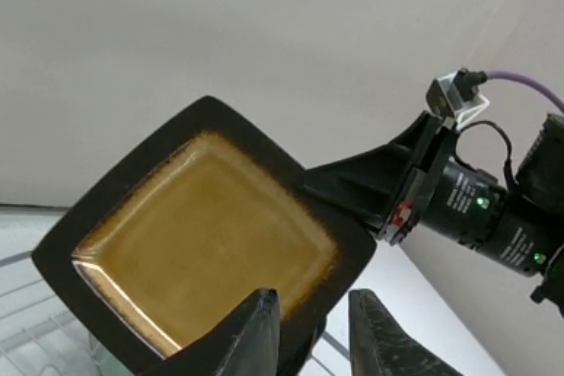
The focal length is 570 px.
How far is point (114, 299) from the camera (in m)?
0.404
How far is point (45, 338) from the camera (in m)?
0.566
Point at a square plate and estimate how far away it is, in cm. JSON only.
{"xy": [198, 220], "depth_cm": 43.4}
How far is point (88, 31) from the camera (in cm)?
59.5
